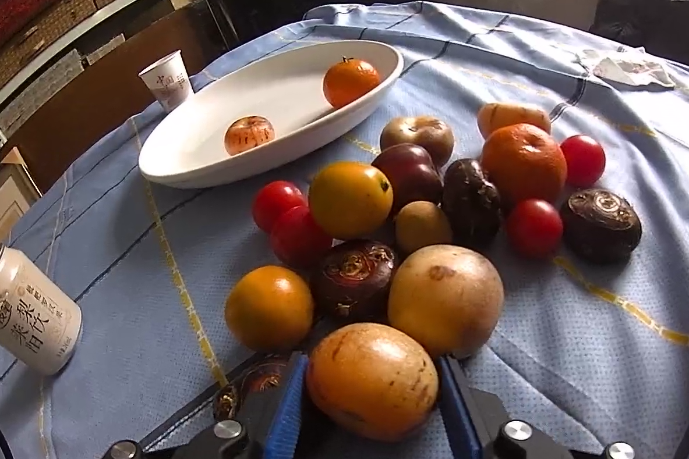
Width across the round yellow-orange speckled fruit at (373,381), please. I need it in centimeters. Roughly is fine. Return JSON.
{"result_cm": 4}
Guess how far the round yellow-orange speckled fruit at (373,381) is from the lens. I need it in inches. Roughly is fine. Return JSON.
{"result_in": 4}
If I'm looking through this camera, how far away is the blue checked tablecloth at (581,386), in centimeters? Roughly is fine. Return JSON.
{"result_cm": 11}
